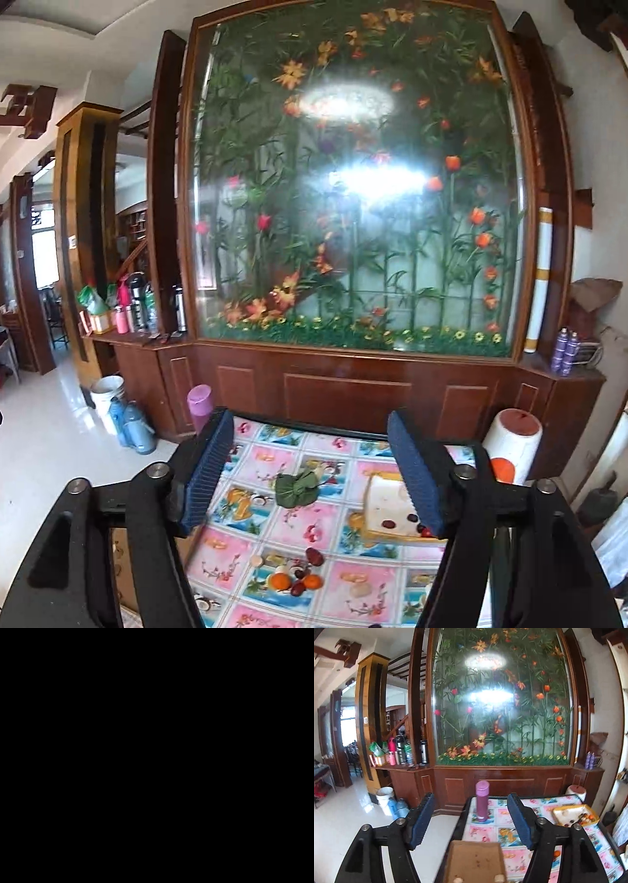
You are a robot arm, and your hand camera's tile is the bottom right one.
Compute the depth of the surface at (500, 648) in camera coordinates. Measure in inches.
Approx. 44.3 in

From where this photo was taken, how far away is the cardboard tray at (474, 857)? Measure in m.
Approx. 0.416 m

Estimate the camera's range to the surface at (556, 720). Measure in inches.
Approx. 51.8 in

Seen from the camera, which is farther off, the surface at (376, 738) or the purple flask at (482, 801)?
The surface at (376, 738)

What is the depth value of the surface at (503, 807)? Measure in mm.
Approx. 733 mm

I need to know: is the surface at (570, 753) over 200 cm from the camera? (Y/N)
N

